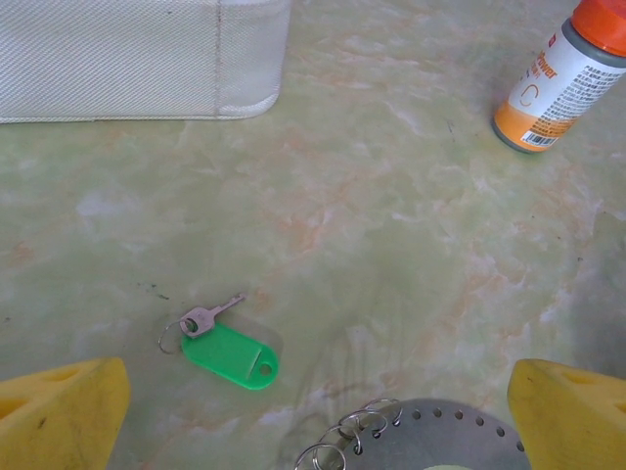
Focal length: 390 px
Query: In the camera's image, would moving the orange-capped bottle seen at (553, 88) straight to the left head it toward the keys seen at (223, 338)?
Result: Yes.
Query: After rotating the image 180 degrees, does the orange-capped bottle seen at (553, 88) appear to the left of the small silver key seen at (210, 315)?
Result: Yes.
